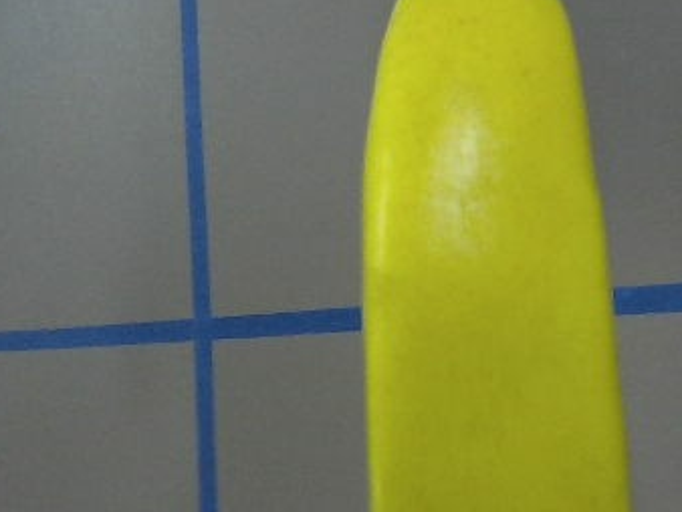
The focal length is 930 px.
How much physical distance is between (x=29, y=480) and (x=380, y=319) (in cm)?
40.9

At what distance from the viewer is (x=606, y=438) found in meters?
0.112

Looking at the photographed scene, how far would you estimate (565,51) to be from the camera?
125 millimetres

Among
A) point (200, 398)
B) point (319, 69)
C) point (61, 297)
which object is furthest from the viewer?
point (61, 297)

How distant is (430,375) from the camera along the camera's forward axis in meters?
0.112

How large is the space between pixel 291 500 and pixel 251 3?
21.8cm

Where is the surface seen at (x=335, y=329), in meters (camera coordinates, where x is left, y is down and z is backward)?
(0.002, 0.030, -0.389)

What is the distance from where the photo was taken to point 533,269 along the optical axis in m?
0.110

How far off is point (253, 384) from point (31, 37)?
0.229 m

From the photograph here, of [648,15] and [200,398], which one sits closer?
[648,15]

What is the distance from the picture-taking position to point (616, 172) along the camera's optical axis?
1.074ft

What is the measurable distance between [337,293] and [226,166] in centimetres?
8.3

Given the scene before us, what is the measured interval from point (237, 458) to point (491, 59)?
322mm

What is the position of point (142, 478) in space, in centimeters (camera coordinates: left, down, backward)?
(8.9, 10.0, -44.3)

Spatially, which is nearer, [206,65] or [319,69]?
[319,69]

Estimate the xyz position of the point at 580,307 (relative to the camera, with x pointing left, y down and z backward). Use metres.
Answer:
(-0.029, 0.006, -0.112)

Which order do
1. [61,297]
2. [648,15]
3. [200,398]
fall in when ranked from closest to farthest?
[648,15] < [200,398] < [61,297]

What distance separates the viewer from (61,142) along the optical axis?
483 millimetres

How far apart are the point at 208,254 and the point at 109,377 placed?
0.264 ft

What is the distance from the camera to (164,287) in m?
0.441

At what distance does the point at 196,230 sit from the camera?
432 mm

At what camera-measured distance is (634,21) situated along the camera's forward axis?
1.066 feet
